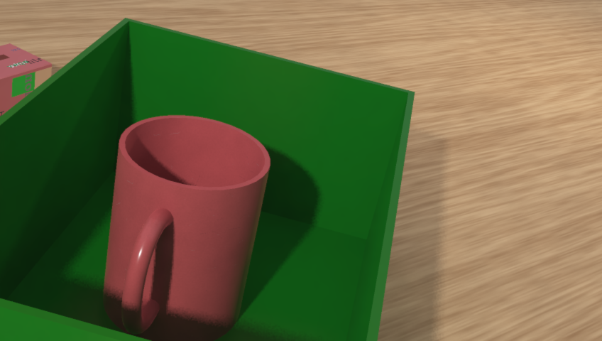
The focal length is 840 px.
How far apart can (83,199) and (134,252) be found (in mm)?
175

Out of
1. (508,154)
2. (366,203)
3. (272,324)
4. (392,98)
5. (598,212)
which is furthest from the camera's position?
(508,154)

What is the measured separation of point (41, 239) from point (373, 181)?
223 millimetres

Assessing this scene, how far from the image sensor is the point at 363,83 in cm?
54.8

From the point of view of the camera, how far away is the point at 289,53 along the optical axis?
90.1cm

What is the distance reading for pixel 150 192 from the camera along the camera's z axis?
0.421 metres

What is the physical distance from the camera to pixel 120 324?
467 millimetres

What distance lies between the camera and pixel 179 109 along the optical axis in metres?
0.581

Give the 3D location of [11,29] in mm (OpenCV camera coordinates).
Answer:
(-280, -136, 809)

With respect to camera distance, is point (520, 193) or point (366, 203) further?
point (520, 193)

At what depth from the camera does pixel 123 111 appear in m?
0.589

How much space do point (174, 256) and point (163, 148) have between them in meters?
0.078

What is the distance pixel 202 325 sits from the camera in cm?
46.3

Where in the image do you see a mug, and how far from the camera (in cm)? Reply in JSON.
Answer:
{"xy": [187, 224], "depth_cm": 42.5}

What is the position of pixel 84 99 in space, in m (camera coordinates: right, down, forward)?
(-0.133, -0.043, 0.513)

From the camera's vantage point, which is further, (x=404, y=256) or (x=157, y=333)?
(x=404, y=256)

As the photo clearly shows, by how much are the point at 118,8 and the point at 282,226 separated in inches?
16.95

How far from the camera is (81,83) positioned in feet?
1.637
